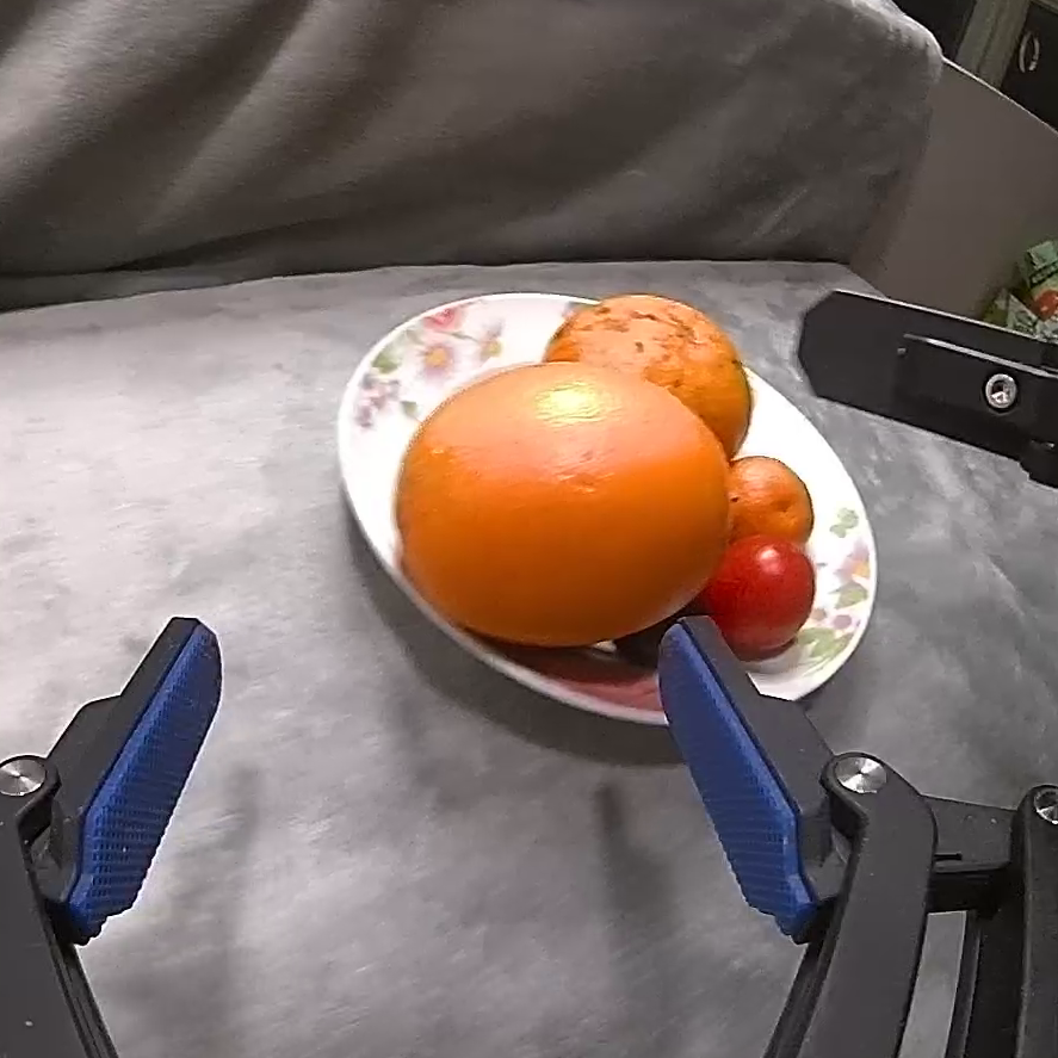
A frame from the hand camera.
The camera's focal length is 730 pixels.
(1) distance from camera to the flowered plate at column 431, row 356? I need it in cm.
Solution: 25.1cm
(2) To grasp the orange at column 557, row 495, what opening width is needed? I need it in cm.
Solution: 7.2cm
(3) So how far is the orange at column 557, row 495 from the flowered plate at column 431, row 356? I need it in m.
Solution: 0.118m
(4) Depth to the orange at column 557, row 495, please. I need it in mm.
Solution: 143mm
